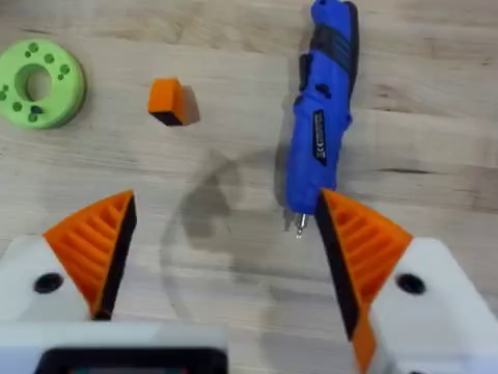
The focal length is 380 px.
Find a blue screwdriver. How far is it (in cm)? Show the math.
Location: (330, 63)
Opposite edges: (294, 116), (350, 122)
Apparent span = √((350 − 294)² + (122 − 116)²) = 56 px
True span ≈ 5.2 cm
Distance from the camera = focal length × true span ÷ apparent span = 380 × 5.2 ÷ 56 = 35.3 cm
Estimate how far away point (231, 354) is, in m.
0.394
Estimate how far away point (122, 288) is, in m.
0.397
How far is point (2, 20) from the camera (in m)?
0.398
